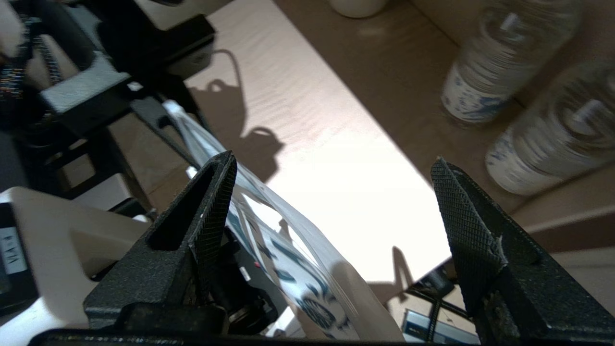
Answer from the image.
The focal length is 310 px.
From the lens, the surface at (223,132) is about 16 in away.
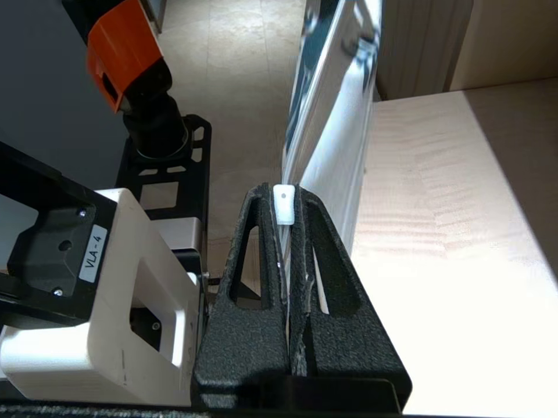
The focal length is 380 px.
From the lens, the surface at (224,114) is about 64 in away.
